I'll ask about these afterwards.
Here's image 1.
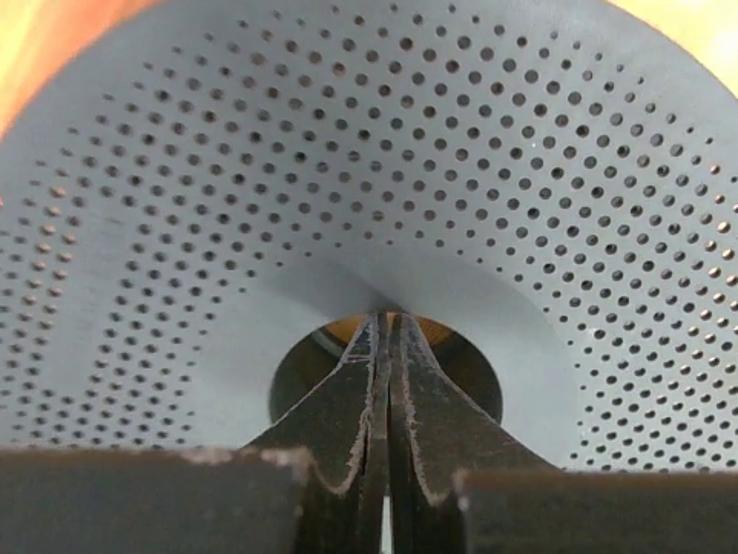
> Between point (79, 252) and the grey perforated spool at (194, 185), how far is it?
It comes to 2.9 cm.
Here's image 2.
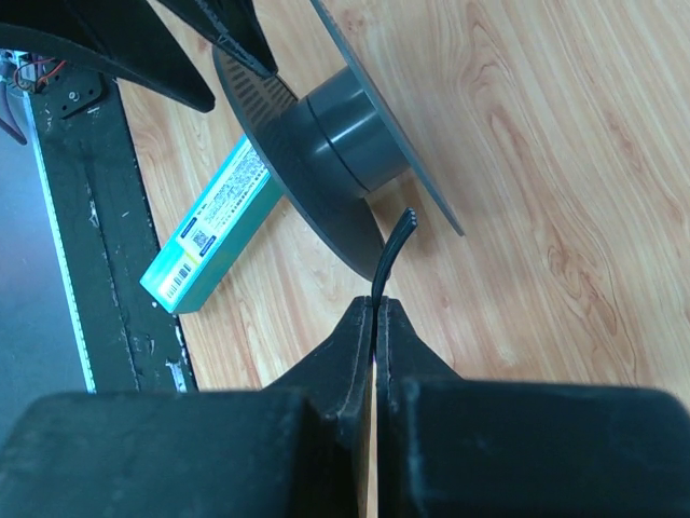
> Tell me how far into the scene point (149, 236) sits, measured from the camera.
Looks like 50.3 cm.
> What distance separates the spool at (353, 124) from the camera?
About 27.0 cm.
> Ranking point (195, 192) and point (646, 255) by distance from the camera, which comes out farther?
Farther: point (195, 192)
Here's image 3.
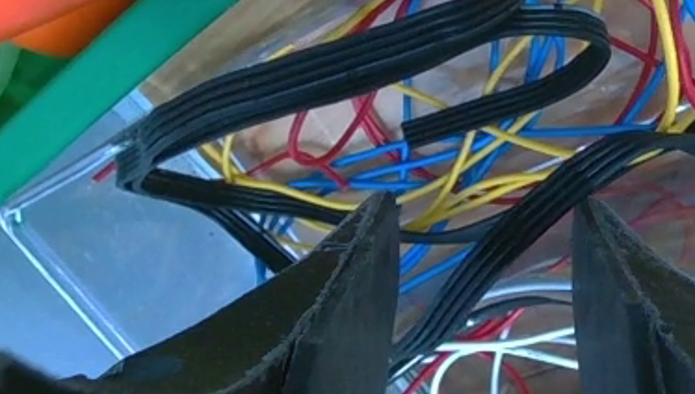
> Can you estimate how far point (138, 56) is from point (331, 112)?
It's about 7.2 cm.
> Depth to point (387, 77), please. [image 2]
42.6 cm from the camera.
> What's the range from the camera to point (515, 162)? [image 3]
It's about 20.1 cm away.
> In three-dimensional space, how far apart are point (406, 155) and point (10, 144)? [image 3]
Roughly 9.2 cm.
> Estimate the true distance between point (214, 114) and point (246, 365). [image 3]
~8.5 cm
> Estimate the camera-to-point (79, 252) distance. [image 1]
13.6 cm from the camera.
